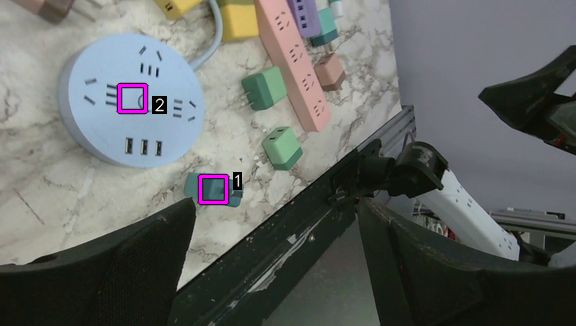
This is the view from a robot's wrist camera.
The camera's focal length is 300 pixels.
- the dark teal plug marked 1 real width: 2.6 centimeters
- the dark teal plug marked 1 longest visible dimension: 5.8 centimeters
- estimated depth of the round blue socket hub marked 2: 23.1 centimeters
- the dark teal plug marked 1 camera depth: 27.4 centimeters
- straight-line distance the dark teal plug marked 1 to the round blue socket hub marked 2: 10.1 centimeters
